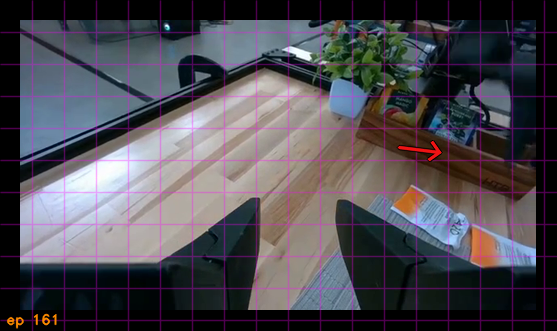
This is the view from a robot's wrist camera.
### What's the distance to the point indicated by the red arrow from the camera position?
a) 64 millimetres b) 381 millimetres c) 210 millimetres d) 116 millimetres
b)

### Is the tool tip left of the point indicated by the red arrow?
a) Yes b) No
a)

